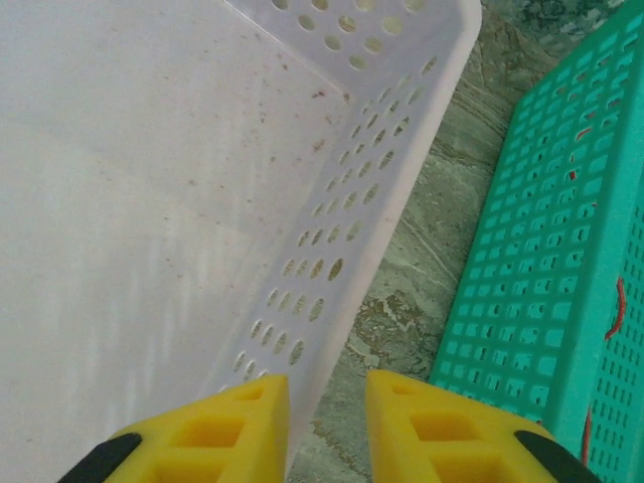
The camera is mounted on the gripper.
Compute the distance from the fingertips to the teal basket at <526, 351>. No need to be exact.

4 inches.

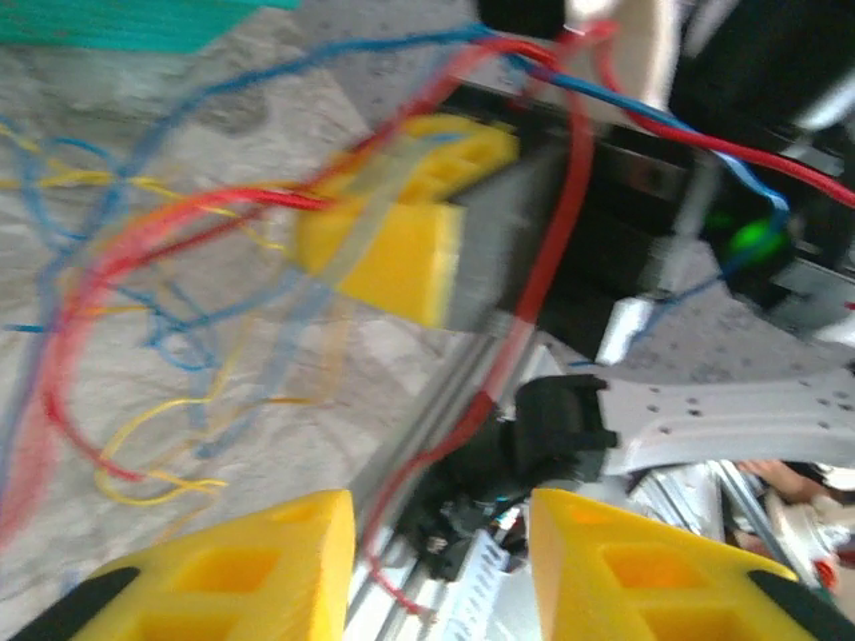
Compute the distance from the fingertips to the teal basket at <131, 26>. No need to be exact.

17 inches.

